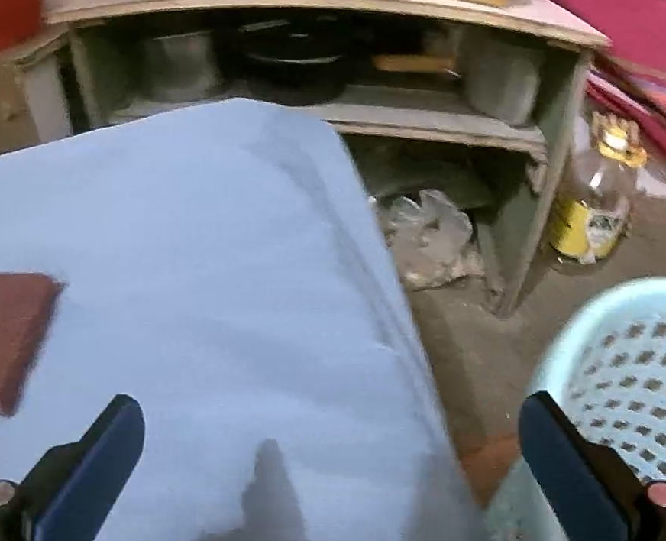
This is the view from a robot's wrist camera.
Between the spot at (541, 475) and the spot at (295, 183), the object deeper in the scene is the spot at (295, 183).
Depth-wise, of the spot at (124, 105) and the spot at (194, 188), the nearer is the spot at (194, 188).
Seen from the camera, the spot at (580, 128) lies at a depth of 99.3 cm.
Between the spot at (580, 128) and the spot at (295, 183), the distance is 97.9 cm.
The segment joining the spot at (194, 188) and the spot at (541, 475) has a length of 26.2 cm.
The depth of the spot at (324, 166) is 35.1 cm.
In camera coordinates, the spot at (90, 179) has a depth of 29.9 cm.
